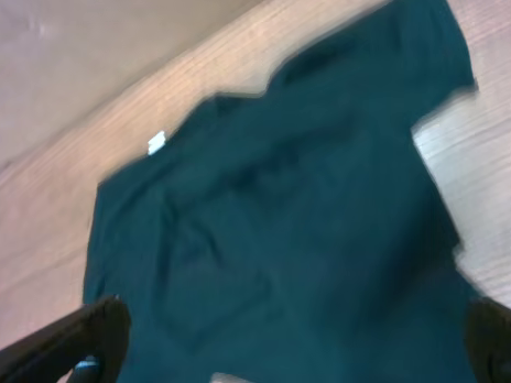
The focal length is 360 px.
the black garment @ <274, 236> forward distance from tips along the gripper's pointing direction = 27 cm
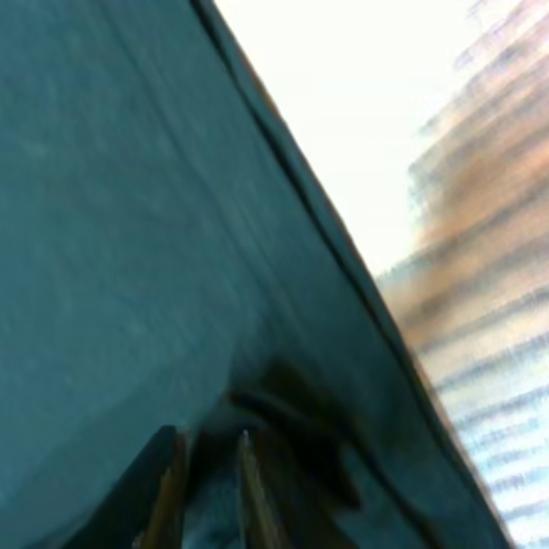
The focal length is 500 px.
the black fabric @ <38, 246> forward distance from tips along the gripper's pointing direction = 5 cm
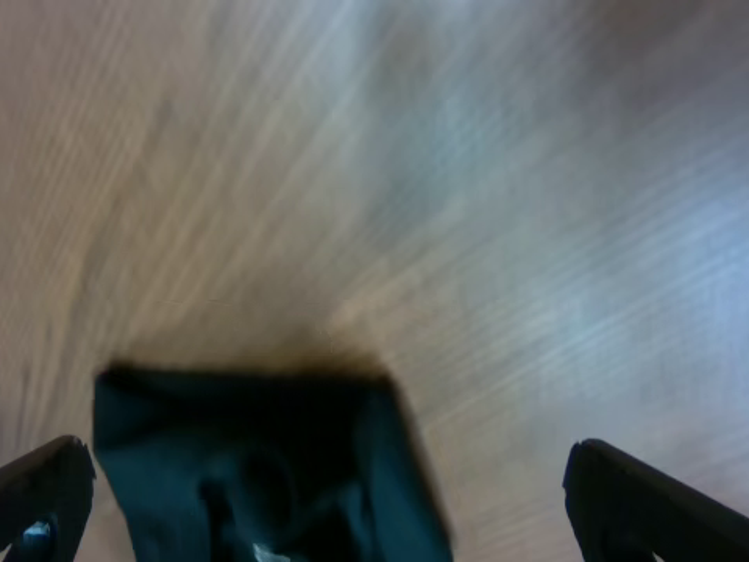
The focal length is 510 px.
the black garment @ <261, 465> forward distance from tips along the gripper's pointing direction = 13 cm
